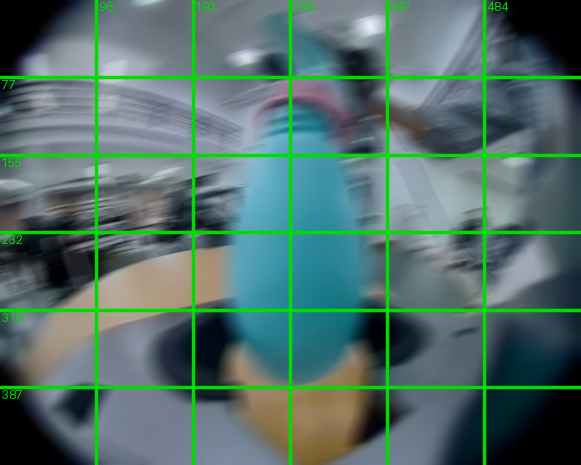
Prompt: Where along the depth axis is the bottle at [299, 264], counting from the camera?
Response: Approximately 0.2 ft

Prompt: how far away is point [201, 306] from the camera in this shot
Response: Approximately 0.2 ft

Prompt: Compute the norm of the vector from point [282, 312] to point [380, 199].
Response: Approximately 13.3 ft

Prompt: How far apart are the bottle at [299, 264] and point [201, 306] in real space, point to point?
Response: Approximately 0.2 ft

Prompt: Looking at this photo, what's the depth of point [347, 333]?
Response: Approximately 0.2 ft

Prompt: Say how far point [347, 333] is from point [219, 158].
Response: Approximately 18.8 ft

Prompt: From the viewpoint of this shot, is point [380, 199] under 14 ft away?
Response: Yep

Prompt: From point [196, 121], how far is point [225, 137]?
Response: Approximately 4.0 ft

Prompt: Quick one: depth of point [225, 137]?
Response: Approximately 13.9 ft

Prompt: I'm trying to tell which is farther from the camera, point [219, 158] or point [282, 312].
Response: Point [219, 158]

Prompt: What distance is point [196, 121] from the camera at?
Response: Approximately 10.4 ft

